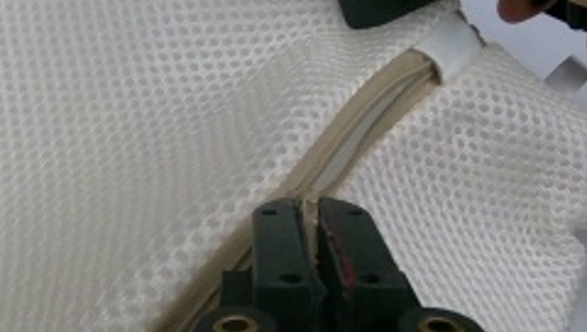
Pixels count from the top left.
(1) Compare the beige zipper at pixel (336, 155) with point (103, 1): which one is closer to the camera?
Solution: the beige zipper at pixel (336, 155)
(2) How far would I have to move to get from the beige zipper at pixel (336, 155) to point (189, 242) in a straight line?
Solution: 63 mm
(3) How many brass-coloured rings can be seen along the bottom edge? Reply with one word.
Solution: Two
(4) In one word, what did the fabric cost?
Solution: Unknown
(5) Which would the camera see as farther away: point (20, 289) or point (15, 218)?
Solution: point (15, 218)
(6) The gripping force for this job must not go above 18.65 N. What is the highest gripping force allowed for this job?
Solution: The highest gripping force allowed is 18.65 N.
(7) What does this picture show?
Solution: A dark gripper is at a beige zipper on white mesh fabric, with part of another dark tool at the top right.
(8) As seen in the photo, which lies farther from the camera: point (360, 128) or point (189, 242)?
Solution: point (360, 128)
